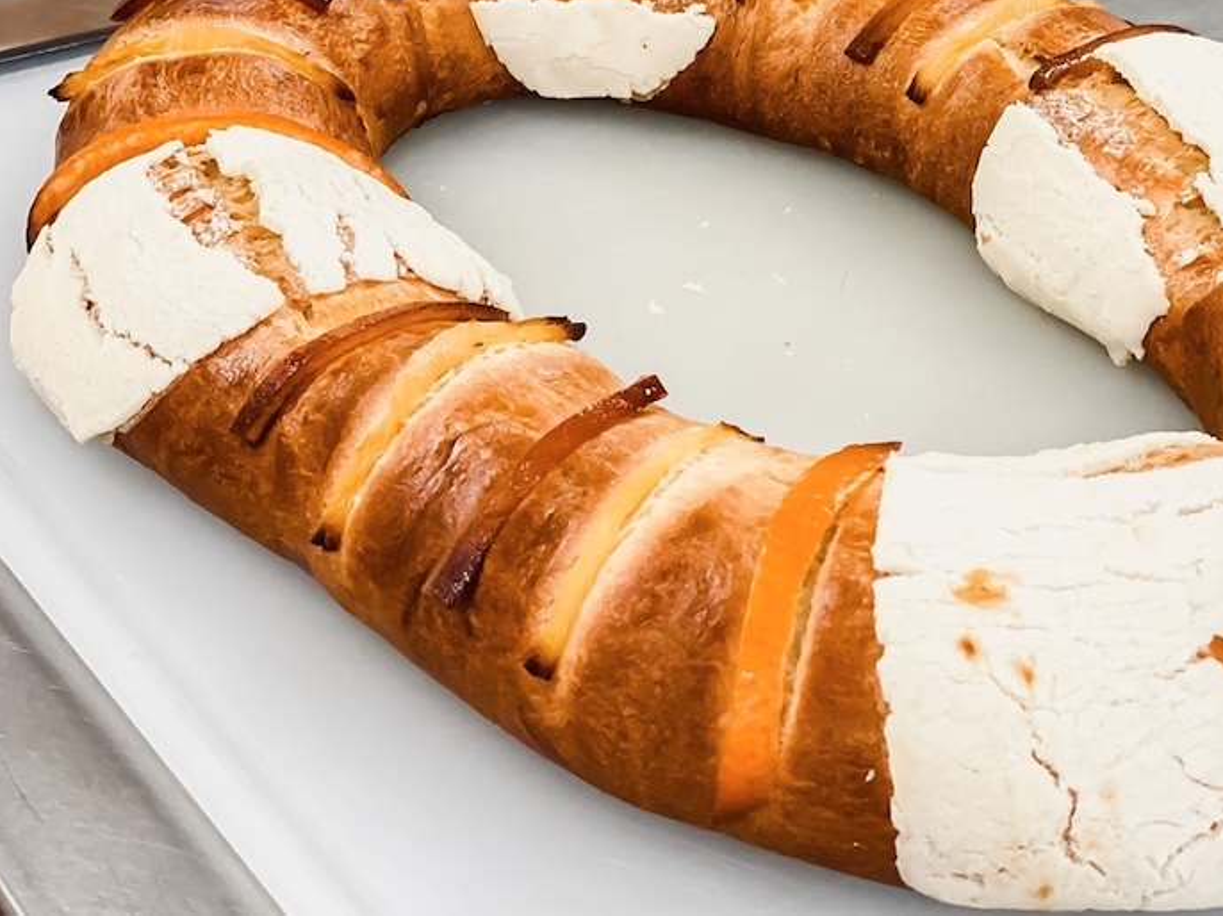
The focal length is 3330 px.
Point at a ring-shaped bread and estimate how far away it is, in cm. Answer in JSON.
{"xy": [837, 571], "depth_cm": 69.4}
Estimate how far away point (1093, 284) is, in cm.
81.8
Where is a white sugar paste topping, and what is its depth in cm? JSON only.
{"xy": [1136, 681], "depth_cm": 67.8}
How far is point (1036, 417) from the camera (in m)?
0.810
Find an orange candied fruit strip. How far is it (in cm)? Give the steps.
Pixel: (781, 622)
Opposite edges: (721, 818), (835, 451)
Span in the image = sqrt((835 - 721)**2 + (818 - 451)**2) = 384 px
True span ~ 8.0 cm
Distance from the camera = focal length * true span / span in the image = 3330 * 8.0 / 384 = 69.4 cm
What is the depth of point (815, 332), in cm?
83.4
